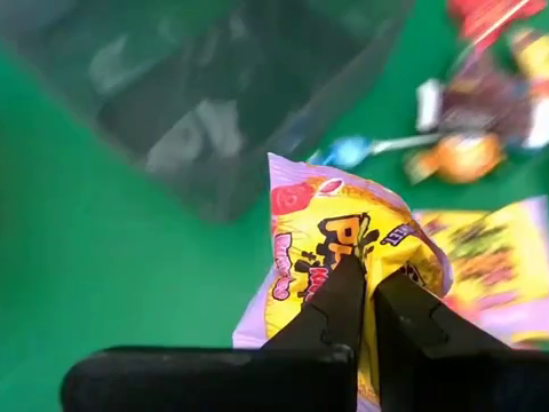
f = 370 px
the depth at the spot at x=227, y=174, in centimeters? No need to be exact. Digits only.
23
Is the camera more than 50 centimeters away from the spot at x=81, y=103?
no
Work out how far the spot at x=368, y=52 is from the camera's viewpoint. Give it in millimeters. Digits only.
198
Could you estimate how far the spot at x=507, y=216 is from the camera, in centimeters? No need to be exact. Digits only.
20
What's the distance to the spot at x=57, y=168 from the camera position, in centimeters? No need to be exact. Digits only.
24
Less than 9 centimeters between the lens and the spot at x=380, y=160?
no
